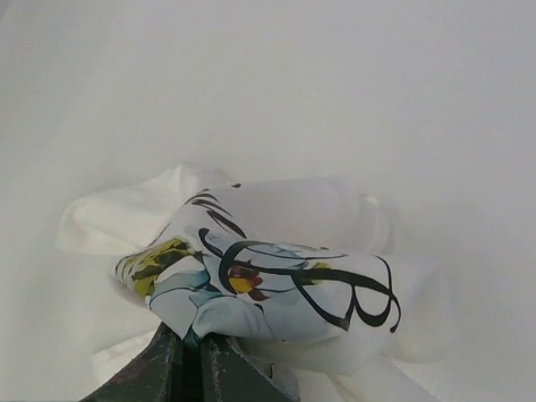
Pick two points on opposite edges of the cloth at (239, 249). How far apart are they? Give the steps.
Real span: about 32.7 cm
Edge pixels: (123, 189), (441, 353)
Apparent span = sqrt((441 - 123)^2 + (353 - 189)^2) = 358 px
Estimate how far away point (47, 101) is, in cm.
50.9
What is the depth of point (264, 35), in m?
0.465
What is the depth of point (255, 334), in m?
0.125
